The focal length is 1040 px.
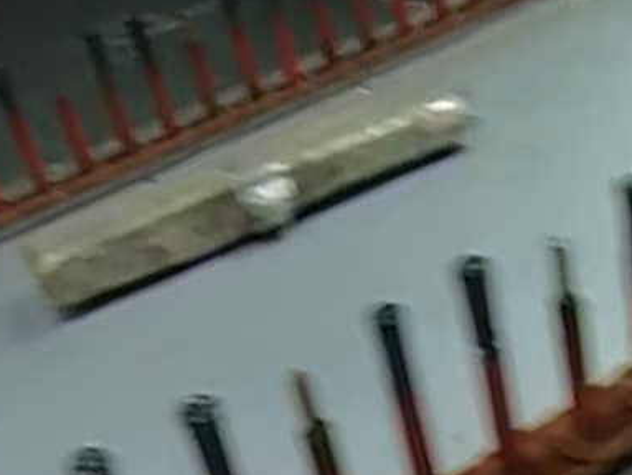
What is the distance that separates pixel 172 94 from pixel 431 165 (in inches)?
14.04

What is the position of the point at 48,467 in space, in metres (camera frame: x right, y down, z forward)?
(-0.254, 0.219, 0.977)

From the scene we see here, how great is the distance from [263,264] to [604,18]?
417mm

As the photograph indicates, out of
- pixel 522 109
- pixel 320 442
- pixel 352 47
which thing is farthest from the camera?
pixel 352 47

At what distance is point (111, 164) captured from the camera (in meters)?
1.039

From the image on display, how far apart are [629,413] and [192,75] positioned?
67.3cm

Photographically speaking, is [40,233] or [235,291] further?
[40,233]

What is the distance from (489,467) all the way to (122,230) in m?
0.406

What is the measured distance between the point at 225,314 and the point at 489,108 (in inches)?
11.91

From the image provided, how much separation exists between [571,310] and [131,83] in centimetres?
66.5

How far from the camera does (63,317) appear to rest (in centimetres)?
86.1

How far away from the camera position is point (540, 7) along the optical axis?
1196 mm

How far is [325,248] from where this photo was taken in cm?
91.8

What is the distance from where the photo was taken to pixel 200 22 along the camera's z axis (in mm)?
1048

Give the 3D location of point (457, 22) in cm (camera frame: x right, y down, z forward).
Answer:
(16.1, -24.5, 117.9)

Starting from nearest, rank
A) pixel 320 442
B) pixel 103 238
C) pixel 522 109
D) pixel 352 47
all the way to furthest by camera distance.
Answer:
pixel 320 442 → pixel 103 238 → pixel 522 109 → pixel 352 47

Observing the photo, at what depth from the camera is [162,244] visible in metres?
0.859

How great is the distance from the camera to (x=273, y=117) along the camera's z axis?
1111 millimetres

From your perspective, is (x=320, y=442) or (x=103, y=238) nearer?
(x=320, y=442)

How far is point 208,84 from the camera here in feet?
3.819

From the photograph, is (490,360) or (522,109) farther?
(522,109)

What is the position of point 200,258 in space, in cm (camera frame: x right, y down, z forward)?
(-9.9, 1.8, 88.2)

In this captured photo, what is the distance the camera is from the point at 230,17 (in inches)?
40.98
